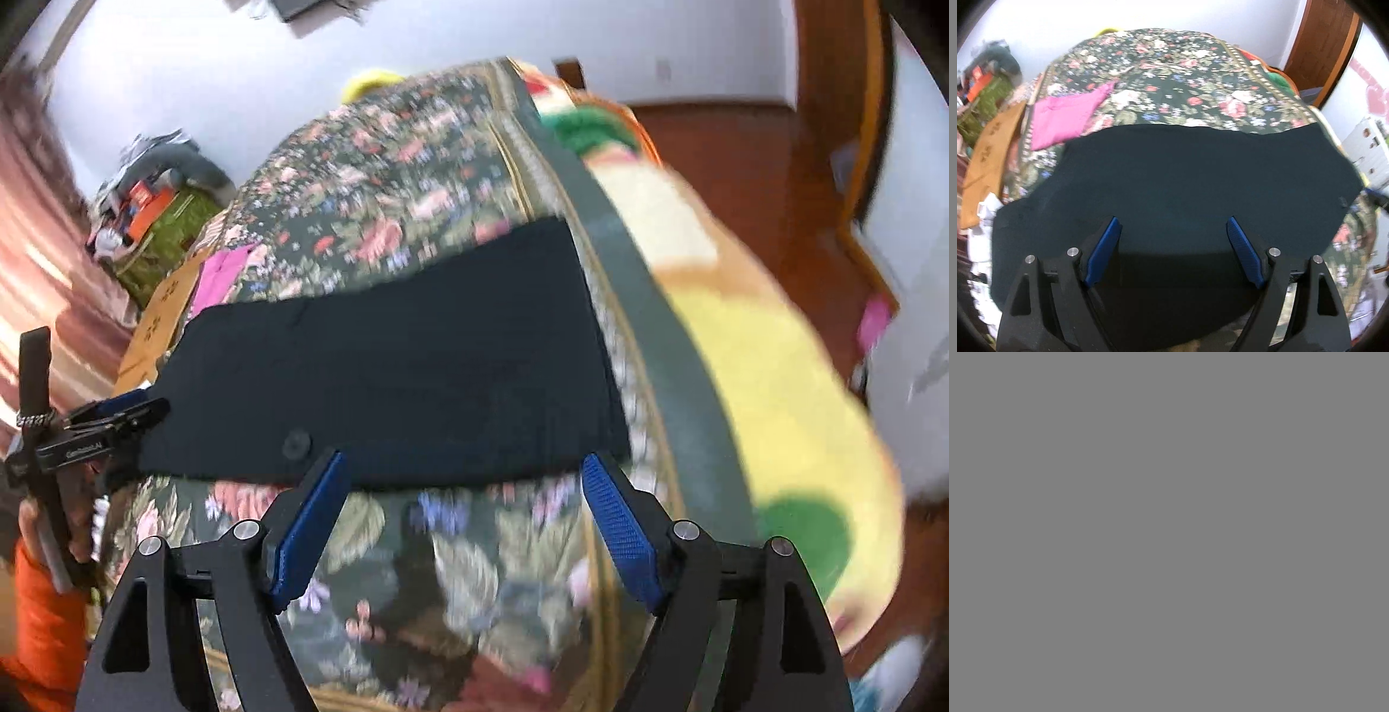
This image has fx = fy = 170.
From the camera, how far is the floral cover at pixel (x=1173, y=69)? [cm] 32.7cm.
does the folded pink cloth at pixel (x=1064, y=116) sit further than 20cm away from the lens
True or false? True.
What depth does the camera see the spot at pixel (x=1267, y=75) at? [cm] 36.5cm.
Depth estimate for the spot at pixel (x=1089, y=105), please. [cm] 35.4cm.
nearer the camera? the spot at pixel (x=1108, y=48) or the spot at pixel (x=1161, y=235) The spot at pixel (x=1161, y=235).
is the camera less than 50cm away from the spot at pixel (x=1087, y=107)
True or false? True.
